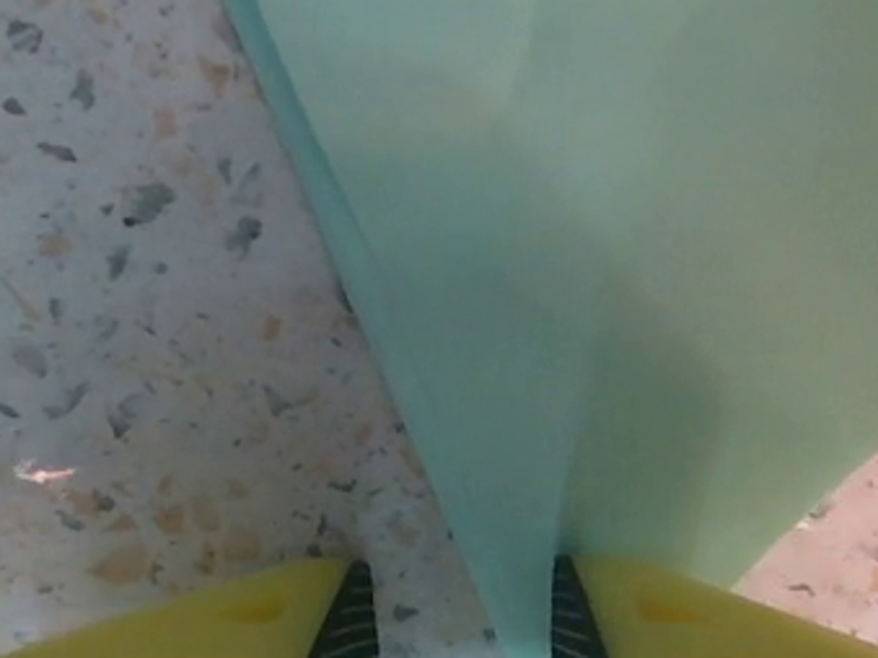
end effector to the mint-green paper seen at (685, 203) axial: 0.4 in.
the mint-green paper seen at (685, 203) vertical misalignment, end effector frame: Up: 1.4 in.
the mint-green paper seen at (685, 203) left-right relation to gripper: Right.
